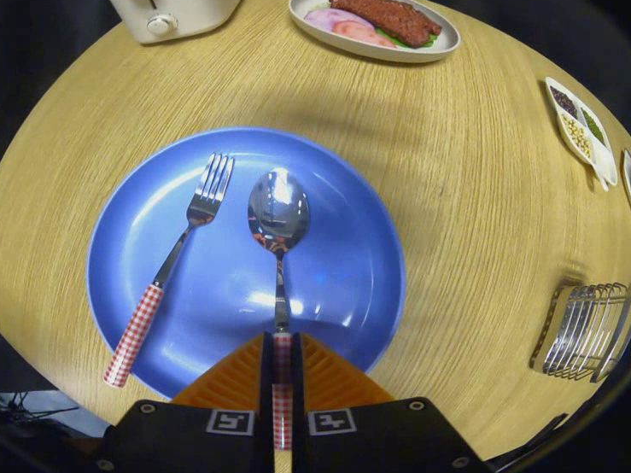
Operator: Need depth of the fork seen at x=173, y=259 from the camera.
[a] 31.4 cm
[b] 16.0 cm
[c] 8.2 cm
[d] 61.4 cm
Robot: [b]
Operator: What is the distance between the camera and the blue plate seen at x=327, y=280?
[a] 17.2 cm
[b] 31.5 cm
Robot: [a]
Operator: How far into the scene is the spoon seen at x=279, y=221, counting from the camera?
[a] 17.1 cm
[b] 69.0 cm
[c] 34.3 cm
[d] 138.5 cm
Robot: [a]
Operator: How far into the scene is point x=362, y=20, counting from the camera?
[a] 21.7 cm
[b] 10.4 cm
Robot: [a]
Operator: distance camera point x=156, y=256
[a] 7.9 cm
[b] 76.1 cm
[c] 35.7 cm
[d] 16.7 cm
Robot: [d]
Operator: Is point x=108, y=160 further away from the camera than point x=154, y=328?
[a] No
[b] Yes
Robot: [b]
